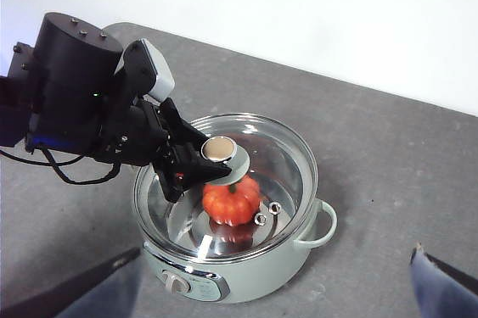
the on-screen vertical direction for getting the pot at 255,275 to the pumpkin at 232,199 is up
Best lateral move for the gripper to clear the pot at 255,275: right.
The correct sideways move for the gripper to line up with the pumpkin at 232,199 is to the left.
